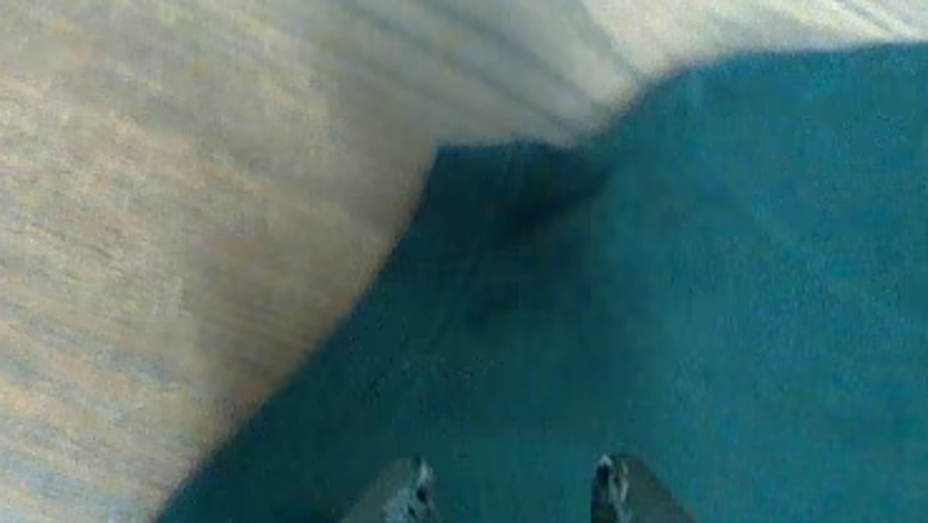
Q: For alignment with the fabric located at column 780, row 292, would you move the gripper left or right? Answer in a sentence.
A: In this image, the fabric located at column 780, row 292 sits on the gripper's right.
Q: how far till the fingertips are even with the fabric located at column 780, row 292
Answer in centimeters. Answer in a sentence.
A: Projected onto the approach axis, the distance from the fingertips to the fabric located at column 780, row 292 comes to 14.4 centimeters.
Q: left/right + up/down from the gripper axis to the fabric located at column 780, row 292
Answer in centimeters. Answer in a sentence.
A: The sideways and vertical offset from the gripper's axis to the fabric located at column 780, row 292 is 8.1 centimeters to the right and 6.2 centimeters down.
